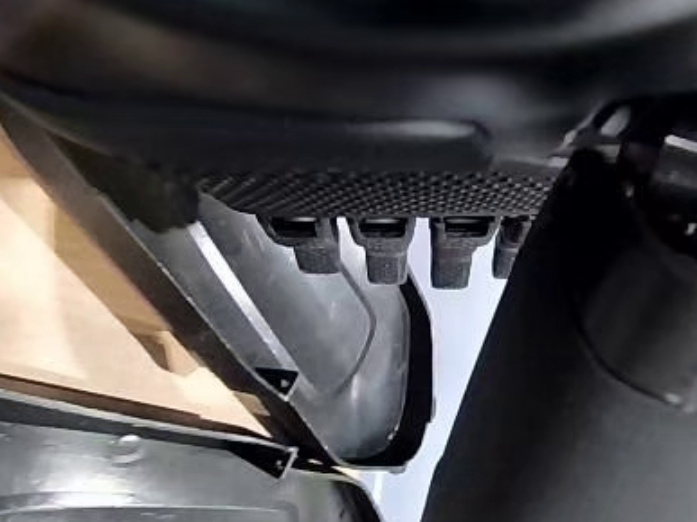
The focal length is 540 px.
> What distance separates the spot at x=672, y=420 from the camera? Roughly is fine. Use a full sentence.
The picture puts the spot at x=672, y=420 at a depth of 5 cm.
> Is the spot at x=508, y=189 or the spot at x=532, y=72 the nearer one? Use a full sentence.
Of the spot at x=532, y=72 and the spot at x=508, y=189, the one nearer the lens is the spot at x=532, y=72.
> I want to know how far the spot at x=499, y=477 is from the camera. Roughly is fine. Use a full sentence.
The distance between the lens and the spot at x=499, y=477 is 7 cm.
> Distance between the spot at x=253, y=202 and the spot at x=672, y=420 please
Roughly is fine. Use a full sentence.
The spot at x=253, y=202 and the spot at x=672, y=420 sit about 7 cm from each other.
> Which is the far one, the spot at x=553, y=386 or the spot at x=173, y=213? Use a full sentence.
Comparing the spot at x=553, y=386 with the spot at x=173, y=213, the object at greater depth is the spot at x=173, y=213.
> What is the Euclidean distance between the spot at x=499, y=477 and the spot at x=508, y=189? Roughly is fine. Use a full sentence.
A straight line from the spot at x=499, y=477 to the spot at x=508, y=189 would be 5 cm long.
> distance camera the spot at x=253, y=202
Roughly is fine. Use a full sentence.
The spot at x=253, y=202 is at a depth of 10 cm.
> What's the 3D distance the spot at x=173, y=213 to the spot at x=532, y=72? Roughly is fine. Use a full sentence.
The distance of the spot at x=173, y=213 from the spot at x=532, y=72 is about 17 cm.
